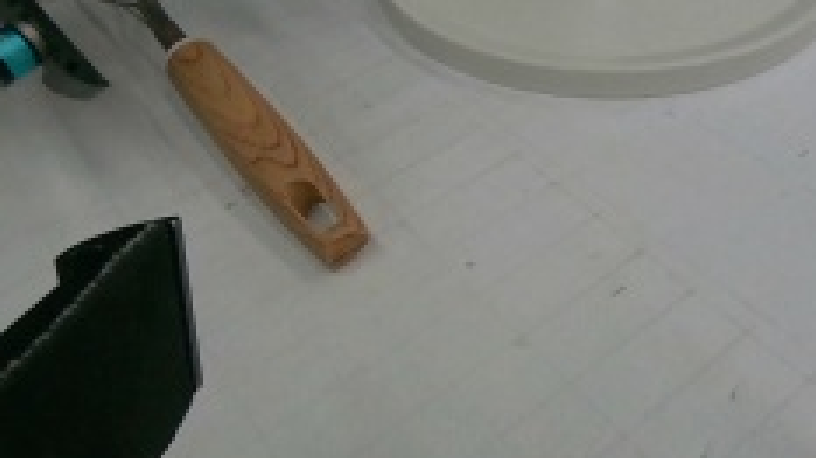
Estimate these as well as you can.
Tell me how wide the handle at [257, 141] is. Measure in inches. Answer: 0.8
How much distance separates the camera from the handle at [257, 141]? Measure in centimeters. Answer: 25.0
